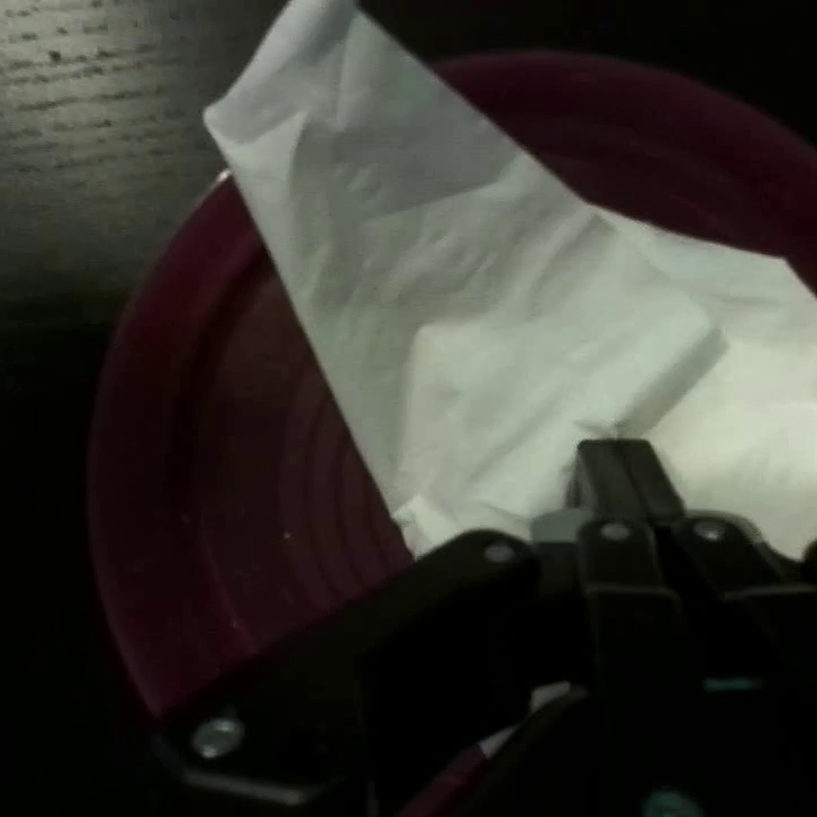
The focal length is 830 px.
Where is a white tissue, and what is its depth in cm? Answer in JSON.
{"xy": [525, 325], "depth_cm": 16.9}
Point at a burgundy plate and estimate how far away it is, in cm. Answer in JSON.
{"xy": [243, 535], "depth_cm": 19.3}
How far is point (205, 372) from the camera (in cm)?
18.6
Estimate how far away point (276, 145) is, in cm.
15.8
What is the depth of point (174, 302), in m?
0.17
